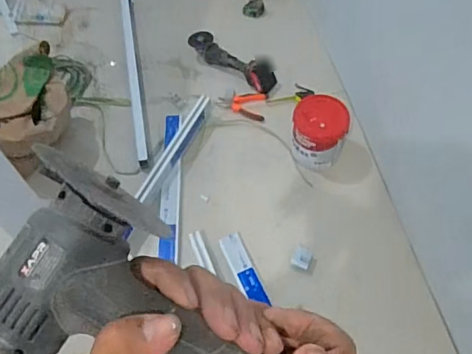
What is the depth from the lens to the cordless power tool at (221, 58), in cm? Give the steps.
Opposite edges: (190, 35), (276, 83)
Real size parallel to the image plane ≈ 37.6 cm
Apparent size = √((276 − 190)² + (83 − 35)²) = 98 px
Focal length ≈ 480 px
Depth = focal length × real size / apparent size = 480 × 37.6 / 98 = 184.2 cm
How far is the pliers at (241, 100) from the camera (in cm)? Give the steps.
Opposite edges: (216, 103), (267, 97)
Real size parallel to the image plane ≈ 19.4 cm
Apparent size = √((267 − 216)² + (103 − 97)²) = 51 px
Depth = focal length × real size / apparent size = 480 × 19.4 / 51 = 182.6 cm
